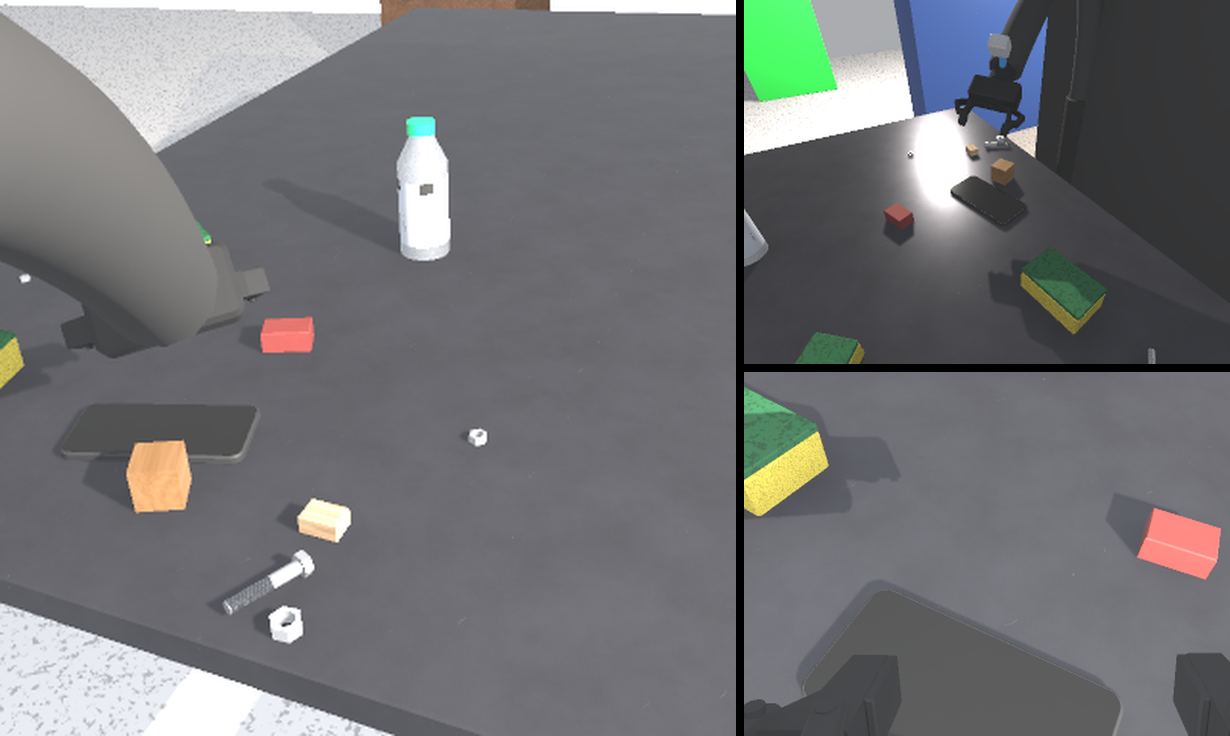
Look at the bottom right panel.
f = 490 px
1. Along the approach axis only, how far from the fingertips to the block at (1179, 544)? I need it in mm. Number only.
184
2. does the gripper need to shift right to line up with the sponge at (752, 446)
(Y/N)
N
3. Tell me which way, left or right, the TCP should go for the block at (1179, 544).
right
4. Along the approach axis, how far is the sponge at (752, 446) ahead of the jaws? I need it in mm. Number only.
195
